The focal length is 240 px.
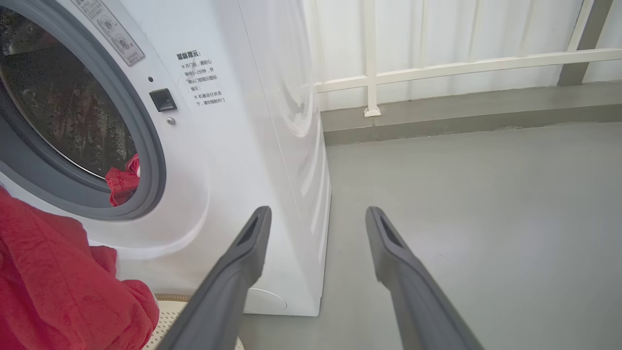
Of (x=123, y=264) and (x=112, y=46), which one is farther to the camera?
(x=123, y=264)

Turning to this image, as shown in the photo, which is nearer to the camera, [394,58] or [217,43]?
[217,43]

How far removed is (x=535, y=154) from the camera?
0.77 m

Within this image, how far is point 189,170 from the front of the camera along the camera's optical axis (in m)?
0.29

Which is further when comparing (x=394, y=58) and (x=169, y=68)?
(x=394, y=58)

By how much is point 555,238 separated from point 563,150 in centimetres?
44.0

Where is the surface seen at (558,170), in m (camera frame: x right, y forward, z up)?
(0.750, 0.690, 0.078)

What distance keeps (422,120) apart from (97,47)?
1.01 m

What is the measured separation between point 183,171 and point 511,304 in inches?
23.81

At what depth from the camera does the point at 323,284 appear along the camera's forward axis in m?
0.55

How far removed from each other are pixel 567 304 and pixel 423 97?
39.07 inches

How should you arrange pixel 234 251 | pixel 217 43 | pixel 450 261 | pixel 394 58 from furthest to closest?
pixel 394 58 > pixel 450 261 > pixel 217 43 > pixel 234 251

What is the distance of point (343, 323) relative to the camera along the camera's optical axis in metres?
0.47

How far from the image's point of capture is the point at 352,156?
0.98 metres

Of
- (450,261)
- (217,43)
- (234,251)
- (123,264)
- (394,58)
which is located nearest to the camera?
(234,251)

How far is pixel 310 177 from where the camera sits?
1.544 feet

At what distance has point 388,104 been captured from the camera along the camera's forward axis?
3.838ft

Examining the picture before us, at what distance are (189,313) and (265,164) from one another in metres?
0.20

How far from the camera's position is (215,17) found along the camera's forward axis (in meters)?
0.18

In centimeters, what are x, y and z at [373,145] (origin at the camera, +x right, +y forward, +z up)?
(27.1, 102.1, 21.5)

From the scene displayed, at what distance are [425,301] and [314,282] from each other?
1.320 ft

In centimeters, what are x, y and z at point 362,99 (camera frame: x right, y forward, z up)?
(25.0, 114.2, 46.1)

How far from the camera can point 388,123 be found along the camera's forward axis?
1003 mm
